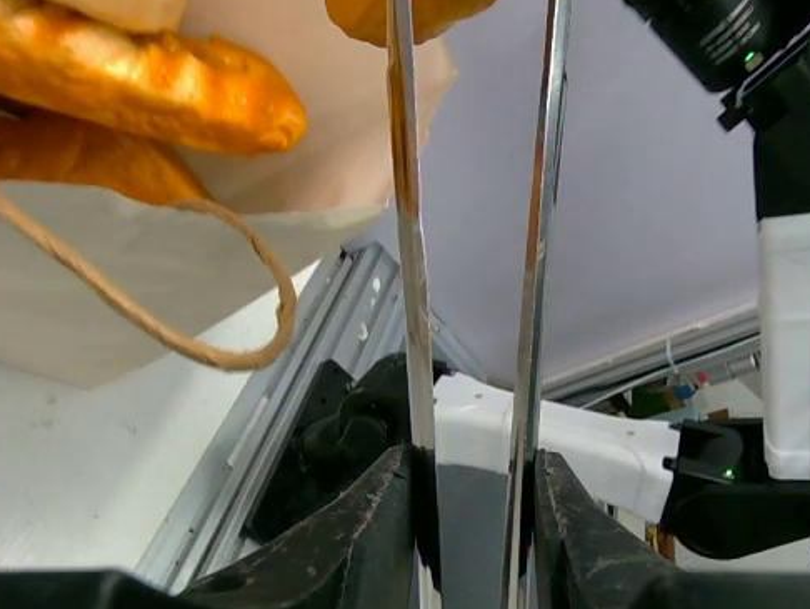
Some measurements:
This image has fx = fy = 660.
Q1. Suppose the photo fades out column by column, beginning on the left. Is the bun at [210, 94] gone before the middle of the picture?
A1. yes

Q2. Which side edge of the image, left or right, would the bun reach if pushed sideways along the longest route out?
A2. right

